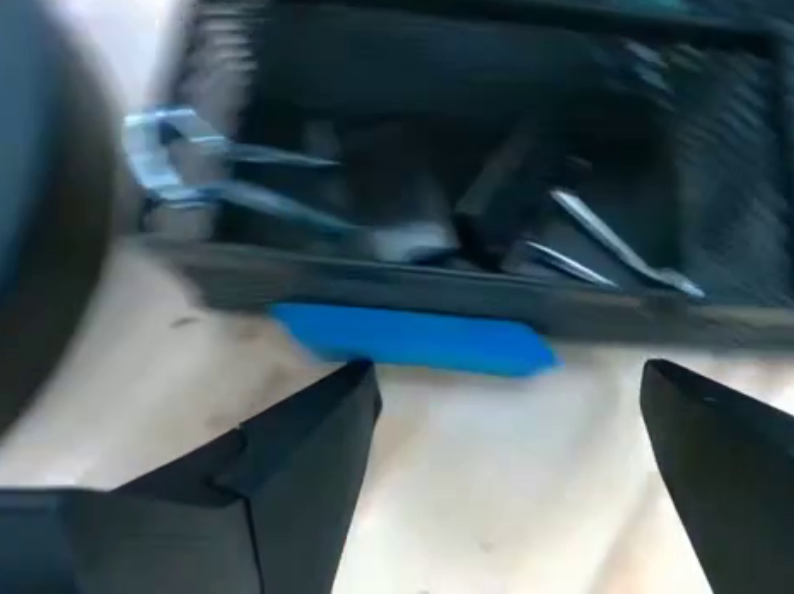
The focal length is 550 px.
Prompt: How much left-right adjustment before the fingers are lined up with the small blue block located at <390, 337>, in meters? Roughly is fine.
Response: About 0.02 meters to the left, I think.

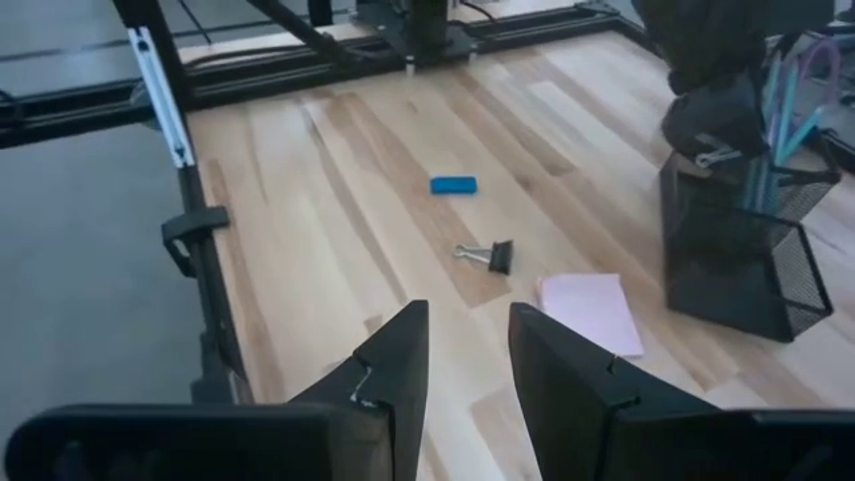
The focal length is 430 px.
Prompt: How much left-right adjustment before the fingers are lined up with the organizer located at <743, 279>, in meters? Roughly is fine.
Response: About 0.29 meters to the right, I think.

